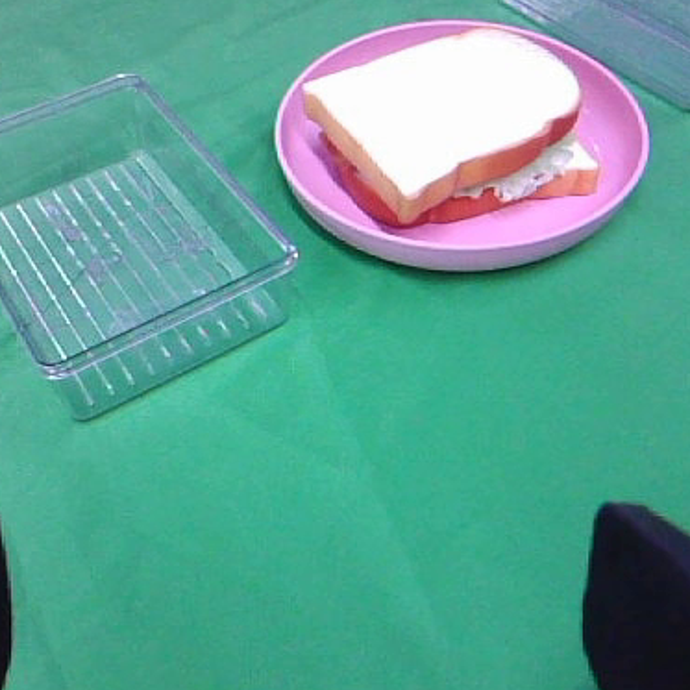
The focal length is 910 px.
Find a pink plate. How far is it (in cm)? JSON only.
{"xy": [522, 234], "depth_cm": 50.1}
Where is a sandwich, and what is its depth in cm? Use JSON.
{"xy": [448, 128], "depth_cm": 49.9}
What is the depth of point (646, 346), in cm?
45.4
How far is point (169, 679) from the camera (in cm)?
35.9
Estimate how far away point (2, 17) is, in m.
0.69
